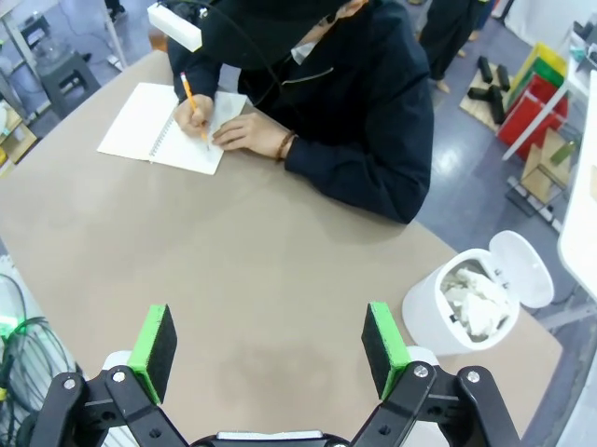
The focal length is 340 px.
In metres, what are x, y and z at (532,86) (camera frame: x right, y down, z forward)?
(1.395, -0.875, 1.553)

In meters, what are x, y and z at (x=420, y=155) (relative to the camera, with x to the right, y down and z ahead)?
(0.197, -0.124, 0.521)

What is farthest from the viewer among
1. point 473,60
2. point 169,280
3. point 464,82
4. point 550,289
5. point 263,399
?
point 473,60

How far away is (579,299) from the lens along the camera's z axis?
151.9 centimetres

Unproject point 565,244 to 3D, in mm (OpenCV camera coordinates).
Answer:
(610, 28, 606)

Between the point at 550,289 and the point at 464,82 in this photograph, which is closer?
the point at 550,289

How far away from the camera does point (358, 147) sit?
1.865ft

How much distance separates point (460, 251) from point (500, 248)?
4.230ft

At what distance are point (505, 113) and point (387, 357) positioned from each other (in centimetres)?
238.9

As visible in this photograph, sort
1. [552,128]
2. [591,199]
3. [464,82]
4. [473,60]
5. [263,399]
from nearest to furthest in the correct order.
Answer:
[263,399], [591,199], [552,128], [464,82], [473,60]

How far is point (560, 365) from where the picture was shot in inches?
51.93

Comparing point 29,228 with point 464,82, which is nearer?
point 29,228

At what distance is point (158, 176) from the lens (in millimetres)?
602

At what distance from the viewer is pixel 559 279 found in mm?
1554

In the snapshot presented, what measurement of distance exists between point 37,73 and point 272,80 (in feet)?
5.71

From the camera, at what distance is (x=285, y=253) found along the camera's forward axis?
55.9 centimetres

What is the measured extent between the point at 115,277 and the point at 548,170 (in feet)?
6.03

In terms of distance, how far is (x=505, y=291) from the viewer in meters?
0.42

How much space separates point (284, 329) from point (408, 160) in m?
0.33

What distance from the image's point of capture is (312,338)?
0.51 metres

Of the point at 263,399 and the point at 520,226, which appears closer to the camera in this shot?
the point at 263,399

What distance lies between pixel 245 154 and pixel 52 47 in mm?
1757

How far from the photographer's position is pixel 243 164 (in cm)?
62.2
